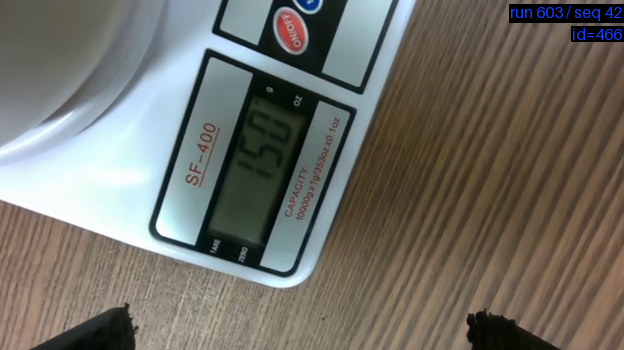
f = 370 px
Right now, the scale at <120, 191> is 3in from the gripper tips.
